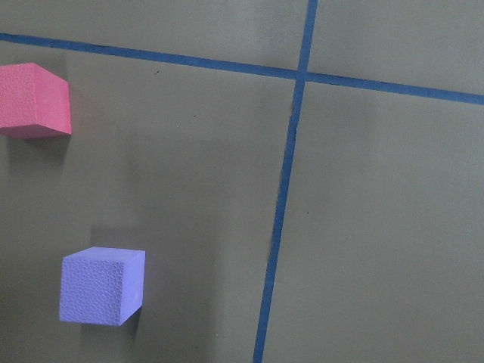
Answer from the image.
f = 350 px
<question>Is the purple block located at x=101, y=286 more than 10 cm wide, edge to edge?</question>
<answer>no</answer>
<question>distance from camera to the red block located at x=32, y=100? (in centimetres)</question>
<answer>34 cm</answer>
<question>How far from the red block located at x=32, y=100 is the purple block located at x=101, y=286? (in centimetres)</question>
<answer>19 cm</answer>
